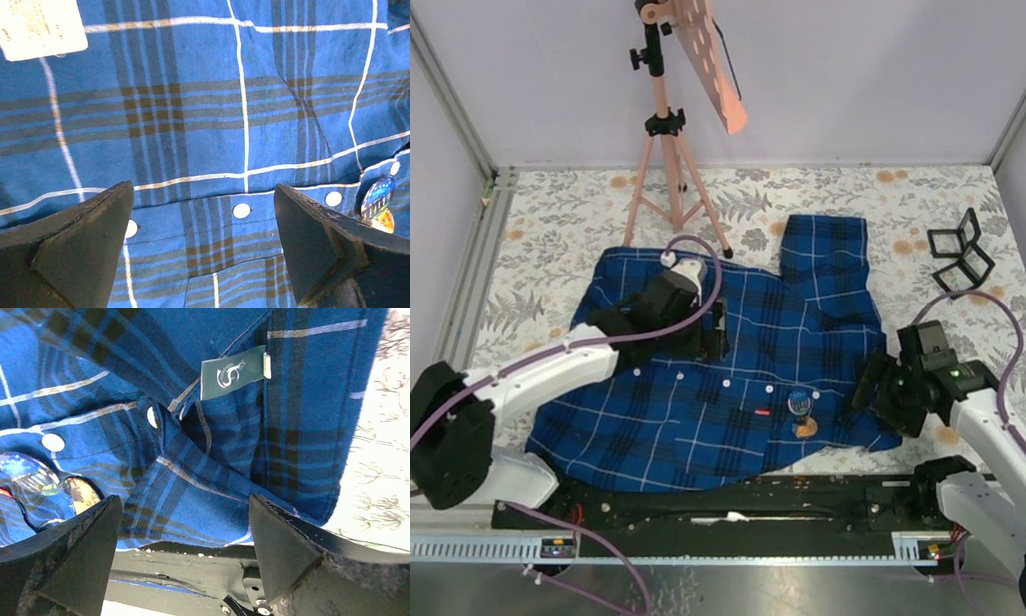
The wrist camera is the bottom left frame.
Distance from camera: which is greater, the dark green tag located at column 232, row 371 or the brooch located at column 29, row 472?
Answer: The brooch
Compared with the spot at pixel column 22, row 556, is the spot at pixel column 72, row 475 farther from the camera? Answer yes or no.
Answer: Yes
What's the range from the camera to the spot at pixel column 383, row 426?
Answer: 0.132 m
Looking at this photo, what's the depth of the spot at pixel column 214, row 586?
Answer: 0.263 m
